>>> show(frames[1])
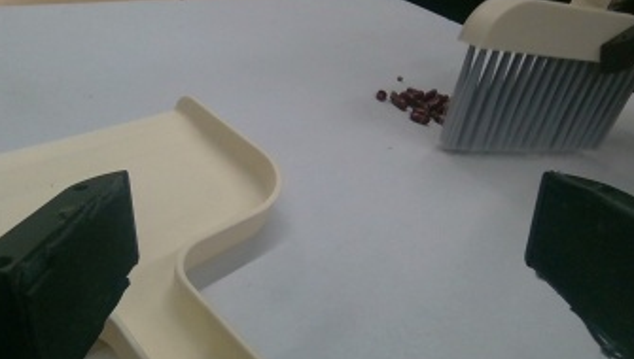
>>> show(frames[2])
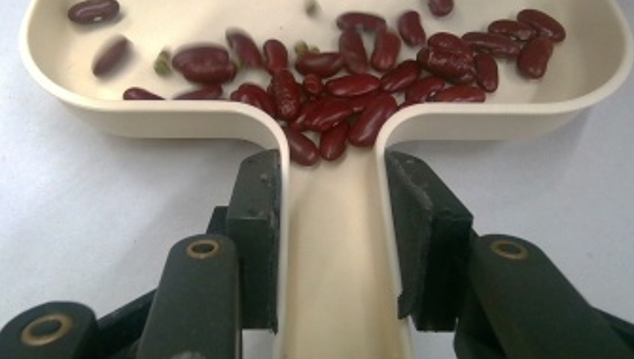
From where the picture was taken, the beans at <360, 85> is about 11 cm away.
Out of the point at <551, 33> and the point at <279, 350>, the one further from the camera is the point at <551, 33>.
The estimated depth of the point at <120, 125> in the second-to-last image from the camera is 21 cm.
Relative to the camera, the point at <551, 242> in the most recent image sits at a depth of 13 cm.
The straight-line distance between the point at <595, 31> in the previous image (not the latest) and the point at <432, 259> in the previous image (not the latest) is 19 cm.
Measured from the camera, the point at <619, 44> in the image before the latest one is 27 cm away.
